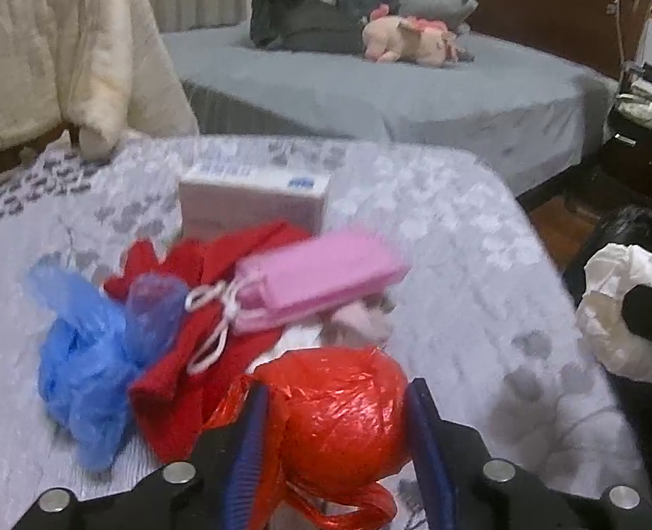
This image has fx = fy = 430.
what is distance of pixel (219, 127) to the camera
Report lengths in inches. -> 39.3 inches.
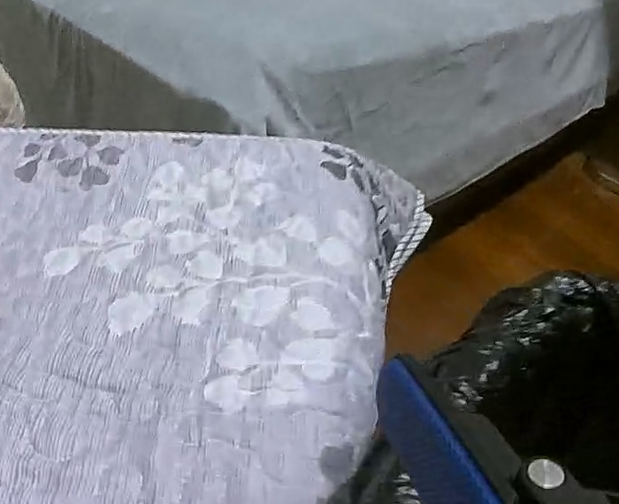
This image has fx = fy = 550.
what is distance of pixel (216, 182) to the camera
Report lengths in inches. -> 14.0 inches.
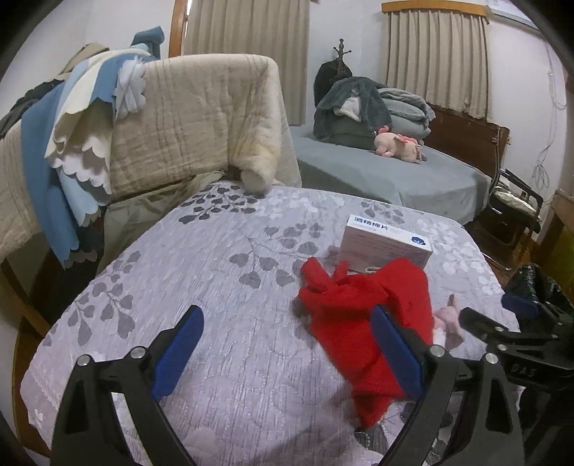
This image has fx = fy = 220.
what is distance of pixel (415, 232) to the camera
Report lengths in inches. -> 13.2 inches.
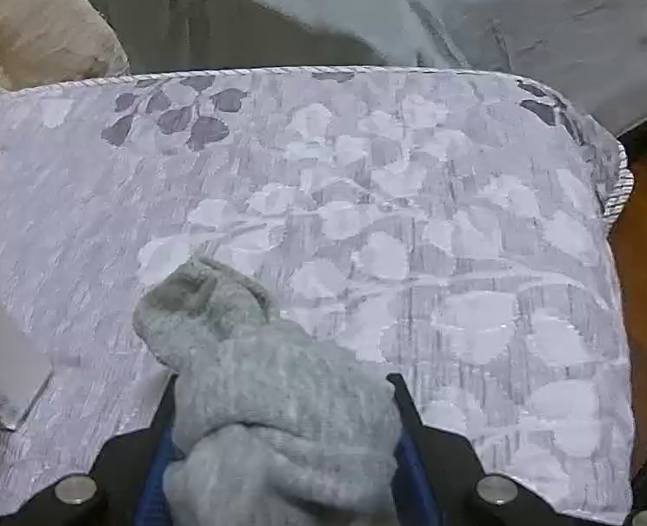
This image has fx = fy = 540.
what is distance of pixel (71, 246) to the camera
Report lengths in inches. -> 8.6 inches.
